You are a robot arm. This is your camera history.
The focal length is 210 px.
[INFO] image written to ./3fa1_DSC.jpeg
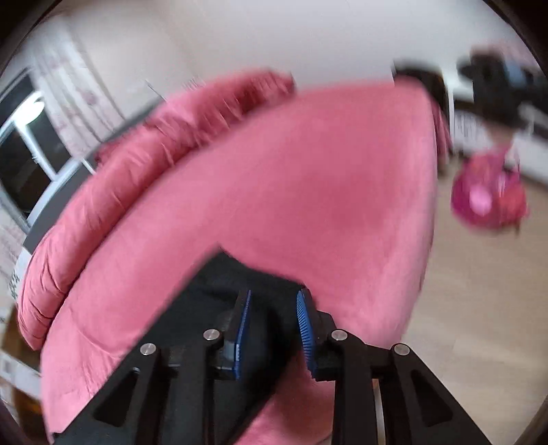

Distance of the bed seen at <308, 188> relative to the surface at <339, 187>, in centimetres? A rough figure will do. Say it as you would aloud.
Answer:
five centimetres
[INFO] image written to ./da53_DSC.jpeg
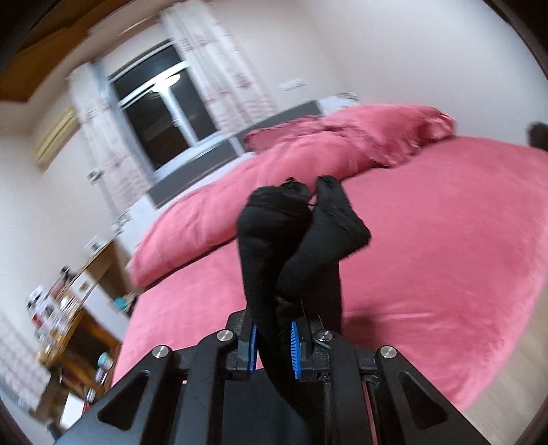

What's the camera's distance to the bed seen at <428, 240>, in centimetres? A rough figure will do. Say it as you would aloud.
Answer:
thirty-six centimetres
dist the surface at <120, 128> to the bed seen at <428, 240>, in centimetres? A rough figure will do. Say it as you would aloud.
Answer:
two hundred thirty-seven centimetres
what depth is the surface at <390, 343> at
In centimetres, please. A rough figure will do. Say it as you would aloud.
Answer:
twenty-five centimetres
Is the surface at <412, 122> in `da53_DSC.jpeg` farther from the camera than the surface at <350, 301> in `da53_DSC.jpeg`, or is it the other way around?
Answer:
the surface at <412, 122> in `da53_DSC.jpeg`
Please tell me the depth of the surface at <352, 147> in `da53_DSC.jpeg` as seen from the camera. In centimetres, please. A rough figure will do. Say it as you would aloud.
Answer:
seventy-two centimetres
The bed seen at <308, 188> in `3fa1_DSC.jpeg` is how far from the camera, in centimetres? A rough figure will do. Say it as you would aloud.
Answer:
thirty-three centimetres
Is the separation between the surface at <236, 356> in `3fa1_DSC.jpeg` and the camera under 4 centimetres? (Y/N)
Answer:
N
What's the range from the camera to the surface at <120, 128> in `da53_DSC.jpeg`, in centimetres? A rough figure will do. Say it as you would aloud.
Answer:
one hundred forty-four centimetres
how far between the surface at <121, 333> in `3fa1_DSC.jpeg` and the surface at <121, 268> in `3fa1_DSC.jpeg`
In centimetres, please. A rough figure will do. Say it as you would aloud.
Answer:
nineteen centimetres
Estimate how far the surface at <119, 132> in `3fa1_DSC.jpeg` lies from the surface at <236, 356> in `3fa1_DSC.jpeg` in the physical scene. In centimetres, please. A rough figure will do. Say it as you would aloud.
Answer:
two hundred six centimetres
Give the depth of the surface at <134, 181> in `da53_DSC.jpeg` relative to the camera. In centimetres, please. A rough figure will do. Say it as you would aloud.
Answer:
one hundred sixty-three centimetres
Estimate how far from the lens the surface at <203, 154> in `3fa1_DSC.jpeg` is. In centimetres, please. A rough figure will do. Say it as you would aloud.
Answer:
sixty-seven centimetres
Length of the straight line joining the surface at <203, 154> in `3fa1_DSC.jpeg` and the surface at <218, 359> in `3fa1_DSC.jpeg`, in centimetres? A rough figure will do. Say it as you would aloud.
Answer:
seventy-two centimetres
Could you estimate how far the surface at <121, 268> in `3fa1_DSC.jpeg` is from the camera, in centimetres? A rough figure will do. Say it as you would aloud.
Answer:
thirty-nine centimetres
